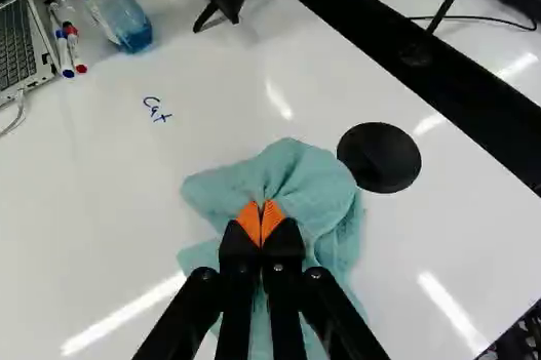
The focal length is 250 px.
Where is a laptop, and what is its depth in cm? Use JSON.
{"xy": [4, 53], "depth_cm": 42.3}
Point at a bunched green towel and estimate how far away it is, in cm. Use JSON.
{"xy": [274, 176], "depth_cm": 20.7}
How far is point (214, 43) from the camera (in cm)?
38.8
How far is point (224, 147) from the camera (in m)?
0.308
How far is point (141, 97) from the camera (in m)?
0.359
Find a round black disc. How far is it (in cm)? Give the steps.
Pixel: (380, 158)
Edges: (357, 125), (405, 188)
Size in the image = √((405 − 357)² + (188 − 125)²) = 79 px
Real size ≈ 8.8 cm
Distance from the camera = focal length × real size / size in the image = 250 × 8.8 / 79 = 27.8 cm
